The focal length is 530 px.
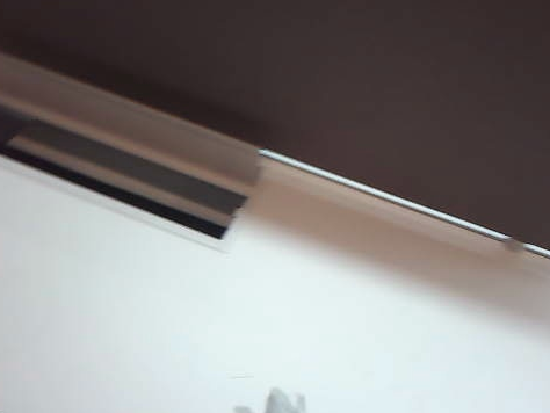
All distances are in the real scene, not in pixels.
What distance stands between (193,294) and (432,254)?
27.9 centimetres

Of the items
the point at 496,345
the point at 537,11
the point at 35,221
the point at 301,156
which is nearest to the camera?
the point at 537,11

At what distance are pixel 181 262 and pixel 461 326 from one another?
12.17 inches

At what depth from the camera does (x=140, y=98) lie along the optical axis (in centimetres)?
67.8

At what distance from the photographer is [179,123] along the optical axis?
2.073 ft

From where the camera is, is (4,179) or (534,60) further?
(4,179)

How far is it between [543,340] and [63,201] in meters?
0.553

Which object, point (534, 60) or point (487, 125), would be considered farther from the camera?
point (487, 125)

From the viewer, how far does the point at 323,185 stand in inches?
26.29

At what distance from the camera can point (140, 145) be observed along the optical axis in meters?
0.680

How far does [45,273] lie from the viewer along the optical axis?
0.554m

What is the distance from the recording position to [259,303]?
55.0cm

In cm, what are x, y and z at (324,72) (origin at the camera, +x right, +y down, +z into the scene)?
(5.1, -13.7, 54.5)

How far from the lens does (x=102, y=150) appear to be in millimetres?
673

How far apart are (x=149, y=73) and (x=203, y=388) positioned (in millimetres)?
370

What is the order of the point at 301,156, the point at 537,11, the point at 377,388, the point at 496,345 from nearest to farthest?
the point at 537,11
the point at 377,388
the point at 496,345
the point at 301,156

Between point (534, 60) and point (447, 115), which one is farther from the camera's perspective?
point (447, 115)

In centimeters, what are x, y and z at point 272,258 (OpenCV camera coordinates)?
(-0.3, 5.8, 58.9)

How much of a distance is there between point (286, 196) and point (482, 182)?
0.229 m

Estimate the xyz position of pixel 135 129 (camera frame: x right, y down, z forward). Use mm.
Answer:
(-170, -93, 661)

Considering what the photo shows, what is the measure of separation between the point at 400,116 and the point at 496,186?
0.434 ft

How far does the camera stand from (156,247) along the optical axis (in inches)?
23.05

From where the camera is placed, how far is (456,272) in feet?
1.963
